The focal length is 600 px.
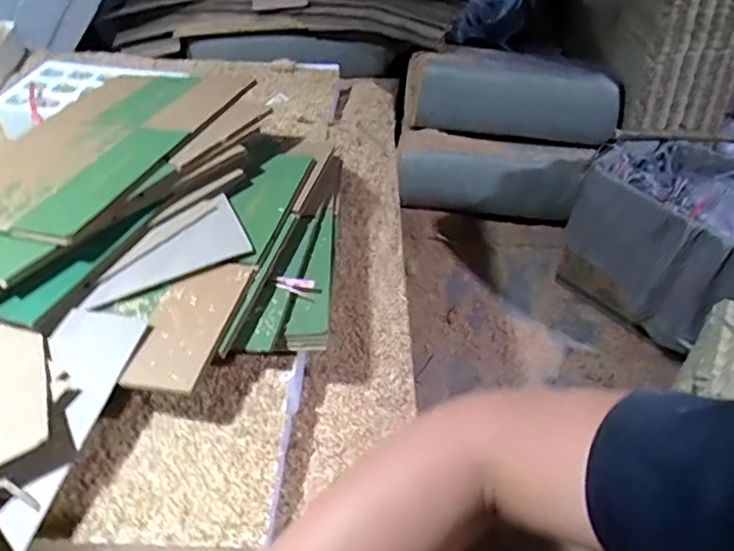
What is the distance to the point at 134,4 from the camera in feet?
6.915

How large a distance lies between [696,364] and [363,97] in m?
1.056

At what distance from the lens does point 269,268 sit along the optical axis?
72.4cm

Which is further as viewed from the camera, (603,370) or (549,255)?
(549,255)

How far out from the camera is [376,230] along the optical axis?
39.72 inches

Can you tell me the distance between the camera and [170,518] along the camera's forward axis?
0.541 metres

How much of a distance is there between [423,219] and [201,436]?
6.308 ft

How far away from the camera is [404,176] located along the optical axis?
2.565 meters

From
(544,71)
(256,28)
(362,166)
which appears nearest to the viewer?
(362,166)

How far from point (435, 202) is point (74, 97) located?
1758mm

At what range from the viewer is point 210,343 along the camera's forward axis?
606 millimetres

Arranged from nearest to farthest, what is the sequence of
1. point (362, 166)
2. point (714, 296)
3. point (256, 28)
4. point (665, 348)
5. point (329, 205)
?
point (329, 205) → point (362, 166) → point (714, 296) → point (665, 348) → point (256, 28)

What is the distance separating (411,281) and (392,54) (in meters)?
0.938

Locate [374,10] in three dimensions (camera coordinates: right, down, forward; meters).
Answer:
(0.028, -0.990, 2.228)

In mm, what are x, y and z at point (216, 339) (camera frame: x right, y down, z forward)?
(-156, 66, 610)

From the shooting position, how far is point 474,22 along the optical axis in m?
2.542

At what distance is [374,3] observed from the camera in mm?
2201

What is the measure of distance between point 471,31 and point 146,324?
7.931 feet

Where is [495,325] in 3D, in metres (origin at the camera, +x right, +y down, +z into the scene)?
(0.434, 0.170, 2.034)

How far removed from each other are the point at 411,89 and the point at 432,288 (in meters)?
0.767

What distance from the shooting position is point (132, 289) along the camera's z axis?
0.680m

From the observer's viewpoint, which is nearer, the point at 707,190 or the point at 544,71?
the point at 707,190

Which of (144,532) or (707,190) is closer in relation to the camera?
(144,532)
